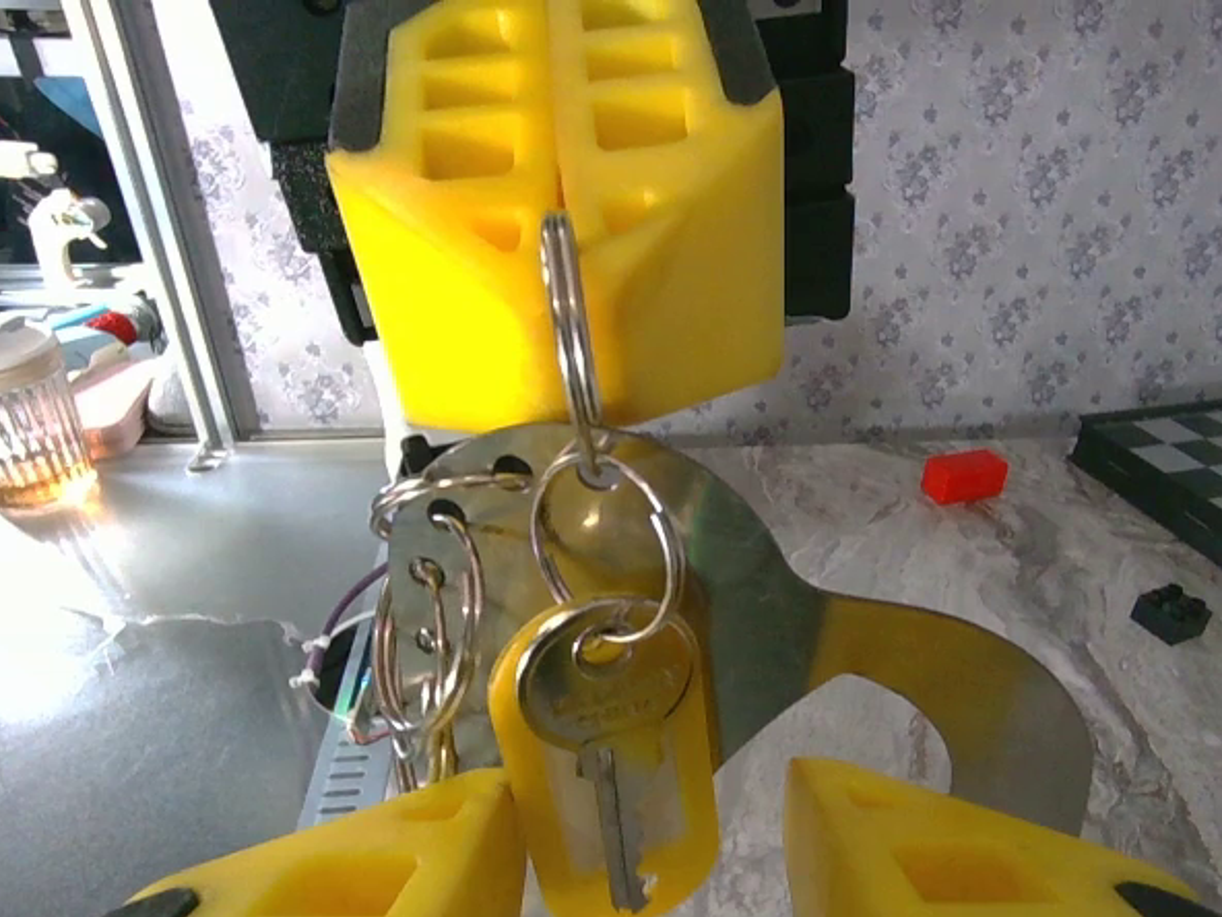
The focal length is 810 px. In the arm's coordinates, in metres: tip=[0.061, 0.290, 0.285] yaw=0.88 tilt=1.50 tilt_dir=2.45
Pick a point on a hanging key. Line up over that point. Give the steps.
Hanging key: at (605, 754)
Spot straight below the gripper: (655, 802)
Offset right in the image ≈ -0.006 m
Offset up in the image ≈ -0.002 m
Image right, in the arm's axes = (cos(yaw), sin(yaw)) = (cos(0.88), sin(0.88)) = (0.637, 0.771)
Image up, in the arm's axes = (-sin(yaw), cos(yaw)) = (-0.771, 0.637)
Move = offset right * image right + offset up * image up = -0.006 * (0.637, 0.771) + (-0.002) * (-0.771, 0.637) = (-0.002, -0.006) m
Target = tip + move = (0.061, 0.290) + (-0.002, -0.006) = (0.059, 0.284) m
Length of the move = sqrt((-0.002)^2 + (-0.006)^2) = 0.006 m
Already lined up (within 0.02 m)? 0.006 < 0.02, so yes
